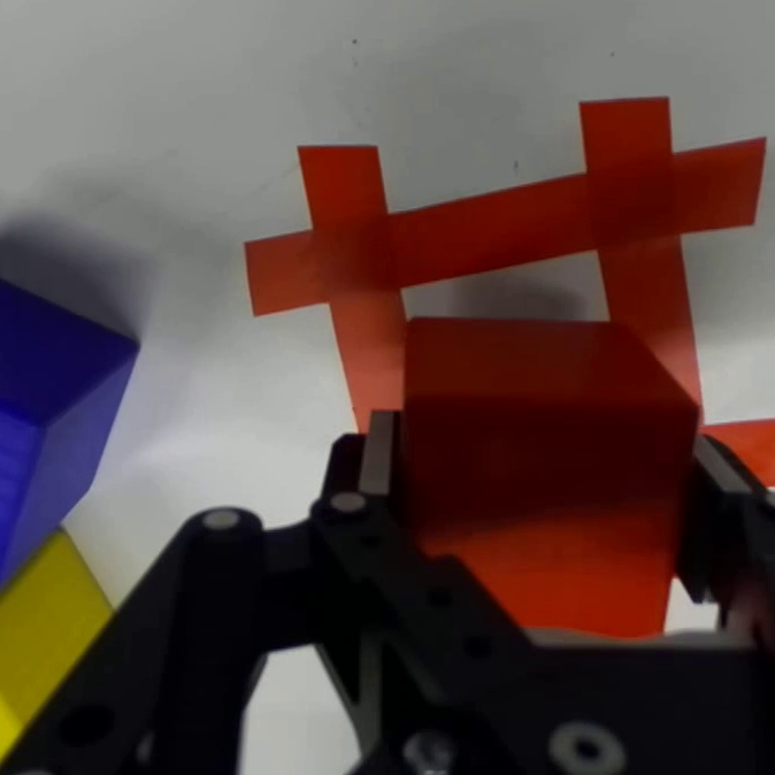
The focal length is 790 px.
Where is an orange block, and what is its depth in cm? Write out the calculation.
Position in the image: (550, 414)
Edge pixels: (406, 473), (683, 482)
Size in pixels = sqrt((683 - 406)**2 + (482 - 473)**2) = 277 px
Physical size ~ 4.9 cm
Distance = focal length * physical size / size in pixels = 790 * 4.9 / 277 = 14.0 cm
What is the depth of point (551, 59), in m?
0.169
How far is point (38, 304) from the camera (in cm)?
20.0
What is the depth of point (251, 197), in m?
0.187
